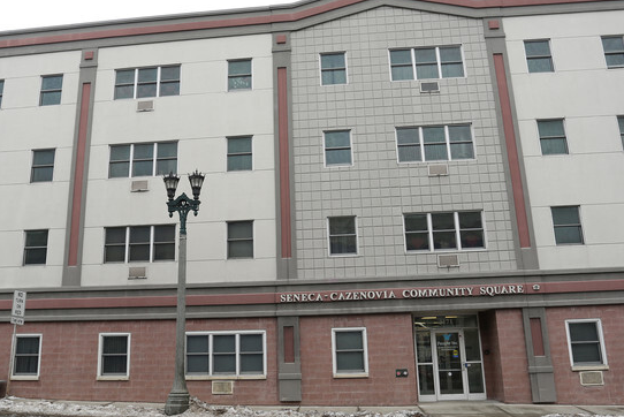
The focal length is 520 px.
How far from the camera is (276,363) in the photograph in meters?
16.8

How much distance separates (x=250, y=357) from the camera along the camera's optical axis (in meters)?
17.1

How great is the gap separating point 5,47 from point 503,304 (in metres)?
21.1

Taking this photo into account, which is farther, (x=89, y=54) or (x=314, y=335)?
(x=89, y=54)

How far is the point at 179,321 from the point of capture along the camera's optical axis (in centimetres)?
1450

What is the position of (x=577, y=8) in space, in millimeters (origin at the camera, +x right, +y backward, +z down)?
(9611, -19580, -7243)

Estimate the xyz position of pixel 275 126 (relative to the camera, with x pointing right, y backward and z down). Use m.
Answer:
(-1.32, -19.00, -2.98)

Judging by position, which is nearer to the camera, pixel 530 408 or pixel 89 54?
pixel 530 408

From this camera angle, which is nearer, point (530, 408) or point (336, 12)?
point (530, 408)

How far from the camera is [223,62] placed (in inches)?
786

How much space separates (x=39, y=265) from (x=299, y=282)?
940 centimetres

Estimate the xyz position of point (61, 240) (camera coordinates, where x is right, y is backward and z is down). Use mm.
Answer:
(-9020, -18452, 1140)

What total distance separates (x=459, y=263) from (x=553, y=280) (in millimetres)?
2892

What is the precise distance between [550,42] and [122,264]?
17.2 meters

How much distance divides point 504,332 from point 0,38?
2201 centimetres

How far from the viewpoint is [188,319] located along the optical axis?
1738cm

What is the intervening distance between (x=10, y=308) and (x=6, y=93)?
8543 mm

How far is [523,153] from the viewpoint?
59.8 feet

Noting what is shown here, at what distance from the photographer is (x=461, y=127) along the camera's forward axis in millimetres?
18761

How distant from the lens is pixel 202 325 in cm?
1735

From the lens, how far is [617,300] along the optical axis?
1673cm
